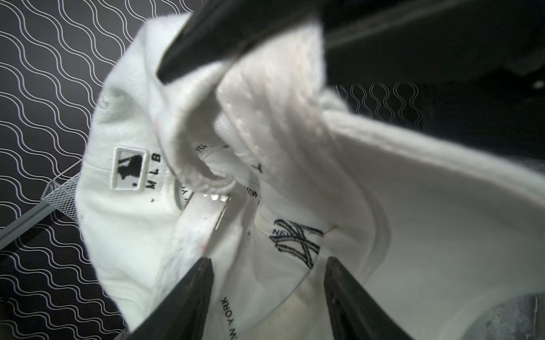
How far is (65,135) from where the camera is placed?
0.439 m

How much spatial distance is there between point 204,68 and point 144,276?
0.410 feet

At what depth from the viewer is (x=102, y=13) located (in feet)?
1.392

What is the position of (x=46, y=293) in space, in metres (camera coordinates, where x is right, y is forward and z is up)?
(-0.573, 0.492, -0.322)

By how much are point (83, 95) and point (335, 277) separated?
24.06 inches

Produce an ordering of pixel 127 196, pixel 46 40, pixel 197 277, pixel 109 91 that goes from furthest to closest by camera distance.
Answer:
pixel 46 40
pixel 127 196
pixel 109 91
pixel 197 277

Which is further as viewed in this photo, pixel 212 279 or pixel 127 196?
pixel 127 196

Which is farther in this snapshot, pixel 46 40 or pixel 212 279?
pixel 46 40

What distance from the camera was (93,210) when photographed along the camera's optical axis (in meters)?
0.138

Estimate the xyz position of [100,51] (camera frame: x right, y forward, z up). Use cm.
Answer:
(-38.7, 43.9, 23.7)

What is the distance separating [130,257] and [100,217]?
1.56 inches

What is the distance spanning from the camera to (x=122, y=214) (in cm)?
13.6

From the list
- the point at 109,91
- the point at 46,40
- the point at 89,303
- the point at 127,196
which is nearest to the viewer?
the point at 109,91

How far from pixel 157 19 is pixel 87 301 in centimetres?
77.6

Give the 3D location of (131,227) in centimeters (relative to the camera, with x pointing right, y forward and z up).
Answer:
(-9.6, 13.4, -4.4)

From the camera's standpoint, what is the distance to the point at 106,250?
0.130 meters

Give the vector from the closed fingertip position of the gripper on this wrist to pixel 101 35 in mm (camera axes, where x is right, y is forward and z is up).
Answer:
(-381, 338, 318)

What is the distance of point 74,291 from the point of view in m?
0.519

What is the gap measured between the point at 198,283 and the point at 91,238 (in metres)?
0.119

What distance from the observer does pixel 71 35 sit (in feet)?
1.344

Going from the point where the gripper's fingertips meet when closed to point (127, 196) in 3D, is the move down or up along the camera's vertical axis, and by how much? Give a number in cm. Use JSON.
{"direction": "up", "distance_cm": 2.6}

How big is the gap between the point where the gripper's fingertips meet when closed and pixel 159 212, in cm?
8.7

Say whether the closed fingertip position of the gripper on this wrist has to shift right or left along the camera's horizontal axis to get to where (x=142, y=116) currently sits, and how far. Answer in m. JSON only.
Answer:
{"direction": "left", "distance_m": 0.081}

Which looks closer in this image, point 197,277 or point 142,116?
point 197,277

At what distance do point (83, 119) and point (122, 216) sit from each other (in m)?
0.473

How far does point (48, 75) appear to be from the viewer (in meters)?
0.406

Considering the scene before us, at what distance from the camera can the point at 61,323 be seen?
1.702 feet
